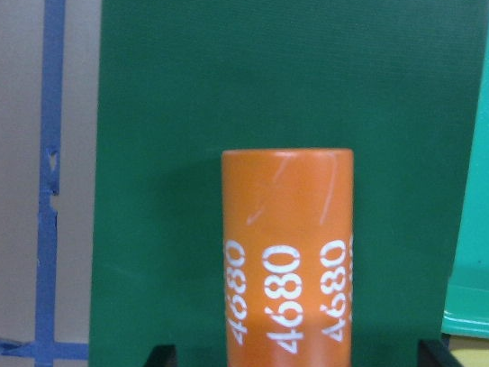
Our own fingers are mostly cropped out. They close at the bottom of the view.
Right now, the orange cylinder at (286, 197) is 0.07 m from the gripper tips.
